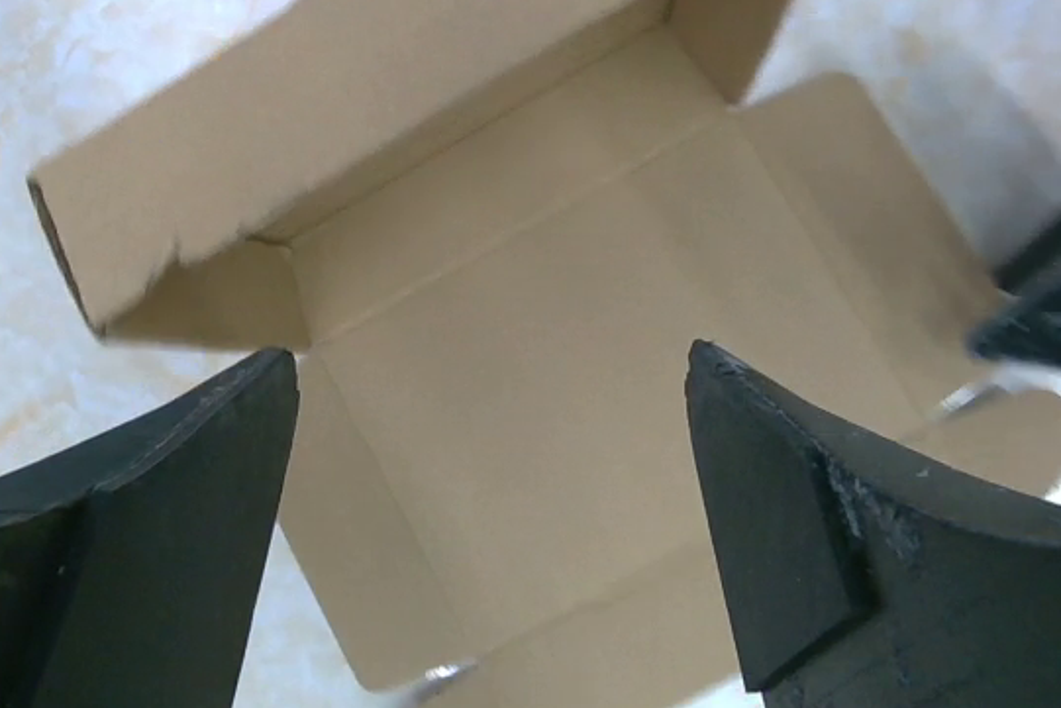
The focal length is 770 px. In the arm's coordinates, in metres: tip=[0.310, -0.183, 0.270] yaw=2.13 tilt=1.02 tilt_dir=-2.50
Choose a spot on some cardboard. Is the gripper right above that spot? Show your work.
Cardboard: at (475, 181)
Spot straight below the gripper: (557, 372)
Error right in the image: about -0.043 m
Error up in the image: about 0.101 m
Image right, in the arm's axes = (cos(yaw), sin(yaw)) = (cos(2.13), sin(2.13)) = (-0.531, 0.848)
Image up, in the arm's axes = (-sin(yaw), cos(yaw)) = (-0.848, -0.531)
Move = error right * image right + error up * image up = -0.043 * (-0.531, 0.848) + 0.101 * (-0.848, -0.531) = (-0.063, -0.090) m
Target = tip + move = (0.310, -0.183) + (-0.063, -0.090) = (0.247, -0.273) m
Length of the move = sqrt((-0.063)^2 + (-0.090)^2) = 0.110 m
Lined up (within 0.02 m)? 0.110 >= 0.02, so no
